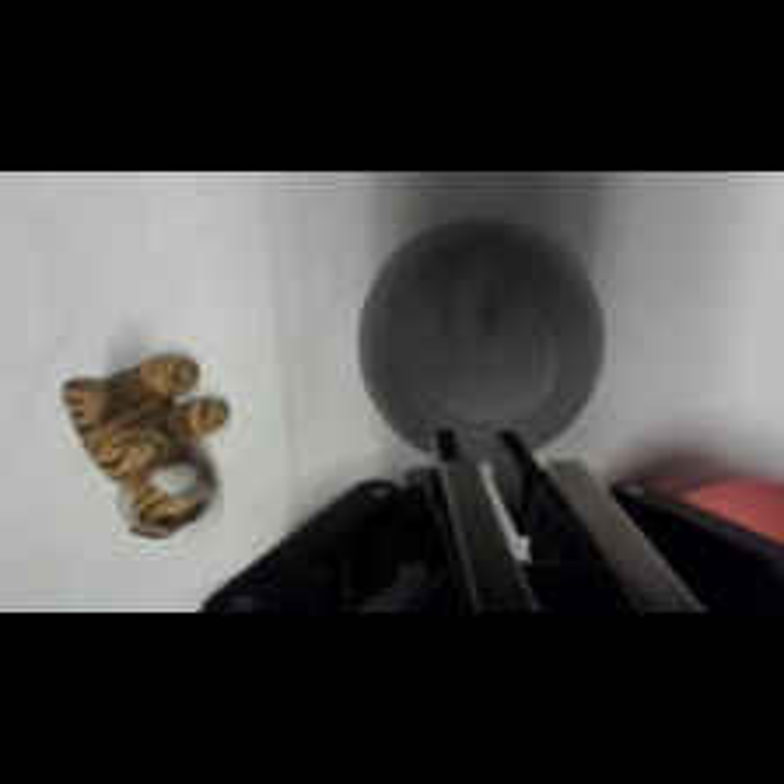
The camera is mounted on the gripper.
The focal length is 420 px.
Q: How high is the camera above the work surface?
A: 12 inches
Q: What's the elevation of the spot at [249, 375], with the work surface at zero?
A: 0 inches
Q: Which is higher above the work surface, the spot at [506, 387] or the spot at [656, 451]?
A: the spot at [506, 387]
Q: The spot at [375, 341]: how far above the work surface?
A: 2 inches
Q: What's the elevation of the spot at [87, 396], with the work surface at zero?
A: 3 inches
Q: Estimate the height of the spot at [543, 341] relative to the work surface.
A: 2 inches
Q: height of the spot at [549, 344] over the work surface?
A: 2 inches
